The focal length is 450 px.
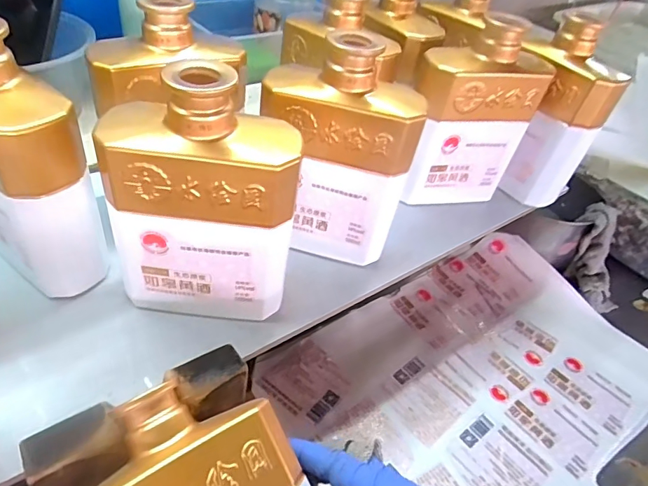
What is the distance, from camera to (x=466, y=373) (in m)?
0.466

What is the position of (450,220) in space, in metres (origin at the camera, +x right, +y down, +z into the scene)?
(0.131, -0.024, 0.487)

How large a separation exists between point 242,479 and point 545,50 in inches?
17.28

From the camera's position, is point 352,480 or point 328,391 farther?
point 328,391

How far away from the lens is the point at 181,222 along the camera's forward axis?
25.9cm

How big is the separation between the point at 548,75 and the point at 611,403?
317mm

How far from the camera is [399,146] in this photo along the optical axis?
308 mm

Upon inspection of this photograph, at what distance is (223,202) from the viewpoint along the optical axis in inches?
9.73

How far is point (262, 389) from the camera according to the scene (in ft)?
1.337

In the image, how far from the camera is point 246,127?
0.254 m

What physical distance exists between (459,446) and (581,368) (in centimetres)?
17.4

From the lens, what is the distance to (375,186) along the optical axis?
1.083 feet

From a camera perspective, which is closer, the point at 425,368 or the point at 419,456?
the point at 419,456

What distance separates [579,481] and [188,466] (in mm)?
349

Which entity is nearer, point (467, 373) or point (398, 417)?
point (398, 417)

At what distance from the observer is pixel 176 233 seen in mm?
264

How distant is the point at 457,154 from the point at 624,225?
0.324m

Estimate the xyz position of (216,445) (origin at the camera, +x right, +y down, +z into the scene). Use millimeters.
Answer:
(-53, 99, 218)

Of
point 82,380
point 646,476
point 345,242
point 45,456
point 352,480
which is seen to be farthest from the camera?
point 646,476

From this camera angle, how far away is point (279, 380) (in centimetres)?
42.1

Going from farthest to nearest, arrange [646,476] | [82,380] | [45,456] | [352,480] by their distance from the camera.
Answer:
[646,476]
[82,380]
[352,480]
[45,456]

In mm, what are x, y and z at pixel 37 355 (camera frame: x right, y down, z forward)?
(-184, 72, 278)

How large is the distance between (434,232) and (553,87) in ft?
0.553
